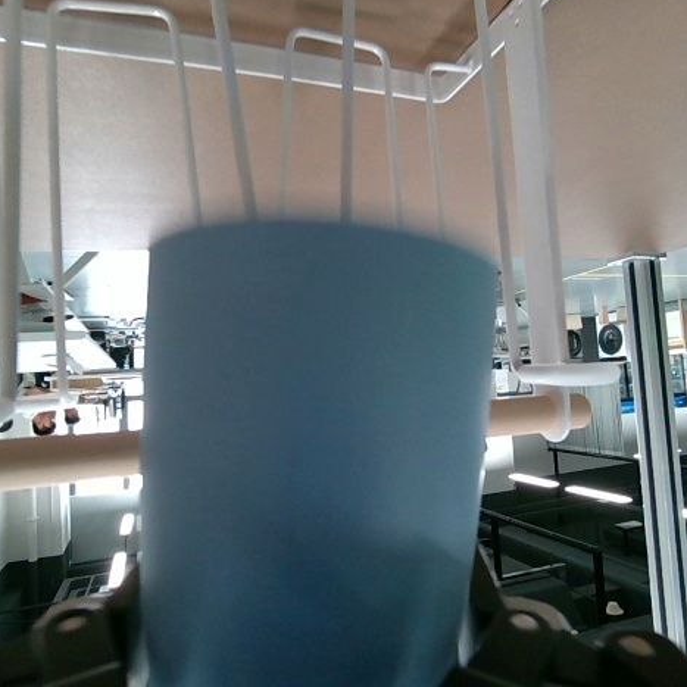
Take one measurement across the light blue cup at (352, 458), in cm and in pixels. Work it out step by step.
Physical span ≈ 6.3 cm
Edges: (144, 450), (480, 463)
Apparent span = sqrt((480 - 144)^2 + (463 - 450)^2) = 336 px
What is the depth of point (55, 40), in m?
0.222
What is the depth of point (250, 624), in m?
0.096
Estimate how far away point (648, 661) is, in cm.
9.8
